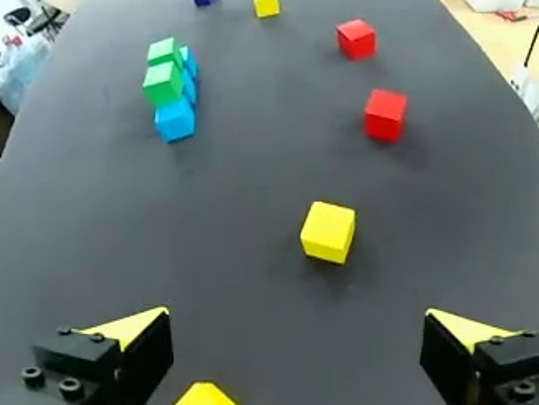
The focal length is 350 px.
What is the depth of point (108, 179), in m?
0.33
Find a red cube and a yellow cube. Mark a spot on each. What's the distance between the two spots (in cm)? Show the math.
Red cube: at (384, 113), depth ~ 27.7 cm
Yellow cube: at (329, 225), depth ~ 23.5 cm
Gap in the image plane ~ 10.1 cm
Depth gap = 27.7 - 23.5 = 4.2 cm
Total distance = sqrt(gap in the image plane**2 + depth gap**2) = sqrt(10.1**2 + 4.2**2) = 10.9 cm
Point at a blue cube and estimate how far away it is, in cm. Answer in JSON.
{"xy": [174, 121], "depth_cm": 31.8}
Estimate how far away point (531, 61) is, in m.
1.34
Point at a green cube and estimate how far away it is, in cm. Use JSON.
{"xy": [164, 85], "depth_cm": 30.2}
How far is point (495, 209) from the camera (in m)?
0.25
